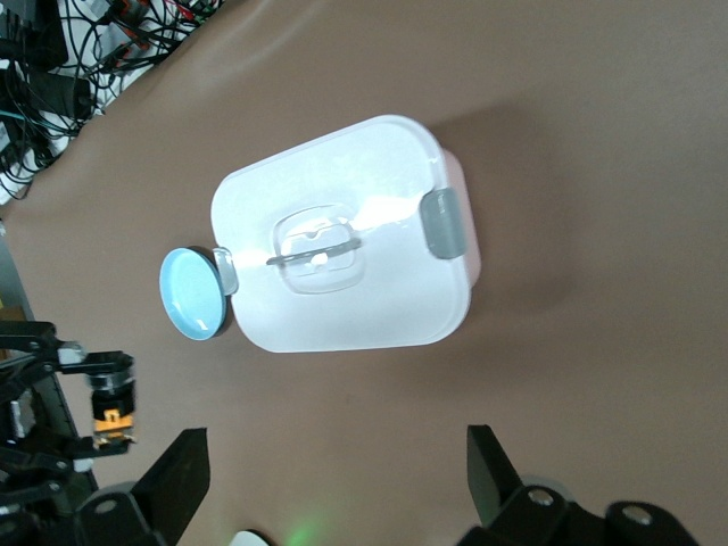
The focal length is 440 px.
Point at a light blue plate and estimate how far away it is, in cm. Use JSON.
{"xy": [193, 298], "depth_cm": 86.7}
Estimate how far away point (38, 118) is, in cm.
100.0
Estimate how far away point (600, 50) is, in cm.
45.7
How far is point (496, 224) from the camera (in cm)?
54.7
